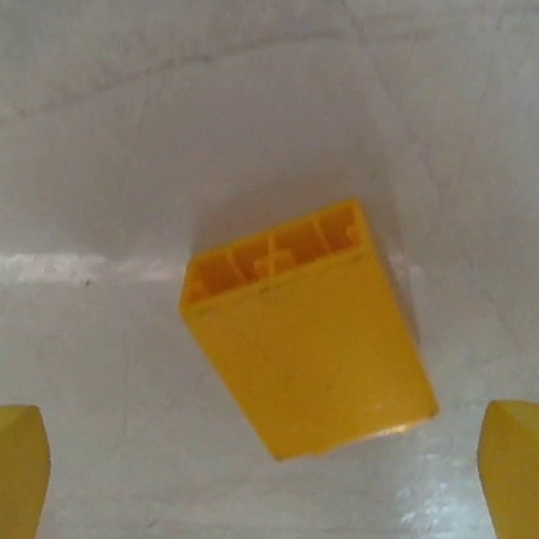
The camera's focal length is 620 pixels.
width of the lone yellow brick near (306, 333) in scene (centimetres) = 3.2
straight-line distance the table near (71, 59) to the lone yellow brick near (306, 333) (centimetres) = 5.5
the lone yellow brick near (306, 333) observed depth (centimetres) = 9.7
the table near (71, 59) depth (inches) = 3.6
